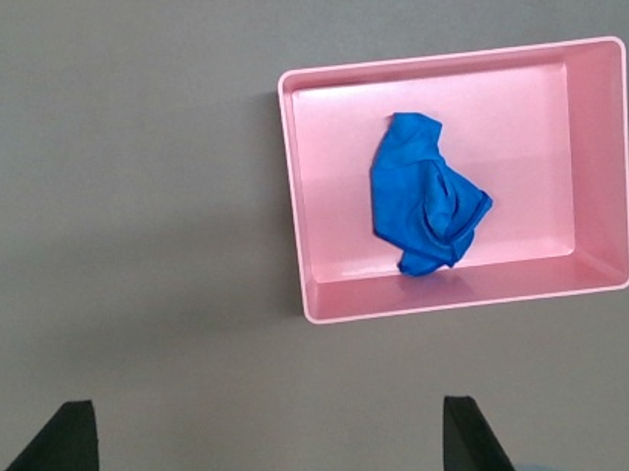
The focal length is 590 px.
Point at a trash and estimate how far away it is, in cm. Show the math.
Location: (426, 193)
Edges: (382, 140), (461, 258)
Span in the image = sqrt((461 - 382)^2 + (258 - 140)^2) = 142 px
True span: about 15.1 cm
Depth = focal length * true span / span in the image = 590 * 15.1 / 142 = 62.7 cm
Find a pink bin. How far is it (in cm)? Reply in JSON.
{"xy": [458, 303], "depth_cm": 57.0}
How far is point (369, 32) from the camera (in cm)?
62.0
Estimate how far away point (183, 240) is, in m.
0.650
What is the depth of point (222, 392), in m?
0.678
